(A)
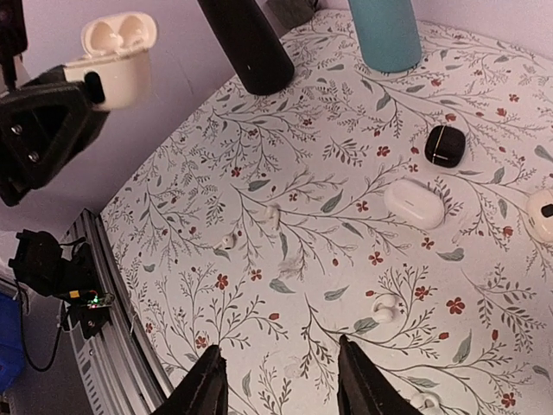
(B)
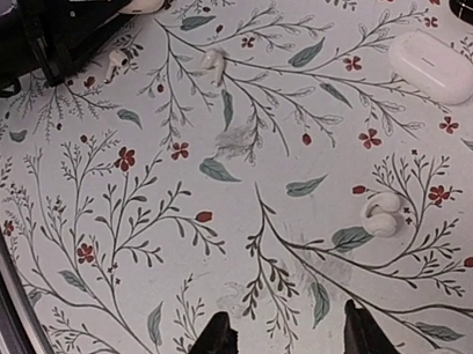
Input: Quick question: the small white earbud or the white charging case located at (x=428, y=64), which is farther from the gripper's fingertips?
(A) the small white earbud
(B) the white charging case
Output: B
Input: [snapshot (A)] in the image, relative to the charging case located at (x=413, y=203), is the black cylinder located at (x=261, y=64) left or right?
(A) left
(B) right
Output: A
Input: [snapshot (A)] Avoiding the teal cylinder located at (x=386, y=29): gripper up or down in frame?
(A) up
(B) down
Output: B
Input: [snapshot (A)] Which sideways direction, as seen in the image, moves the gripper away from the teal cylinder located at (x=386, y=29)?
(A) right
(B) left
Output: B
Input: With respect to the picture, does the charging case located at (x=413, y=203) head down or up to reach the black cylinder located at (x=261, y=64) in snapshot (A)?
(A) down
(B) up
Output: B
